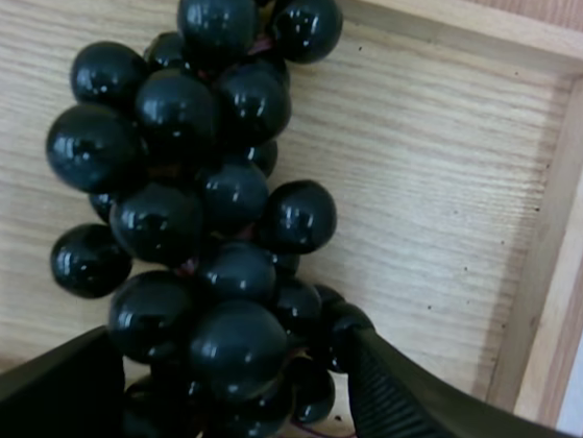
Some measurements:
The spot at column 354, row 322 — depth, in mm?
Around 118 millimetres.

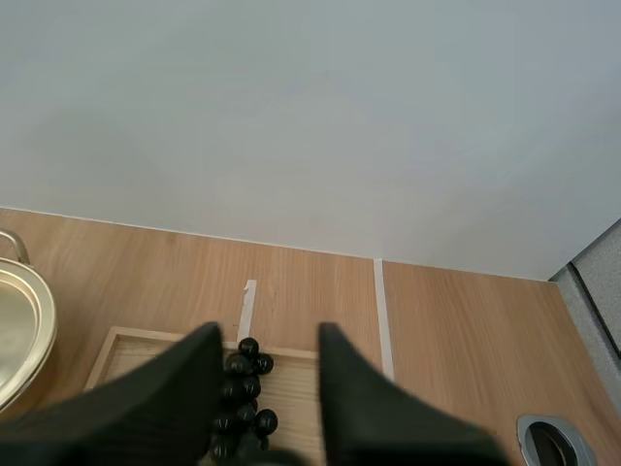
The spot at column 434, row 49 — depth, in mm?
Around 304 millimetres.

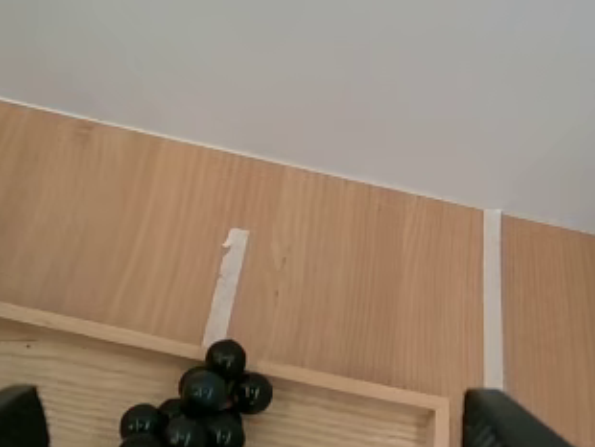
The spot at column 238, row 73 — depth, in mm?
Around 441 millimetres.

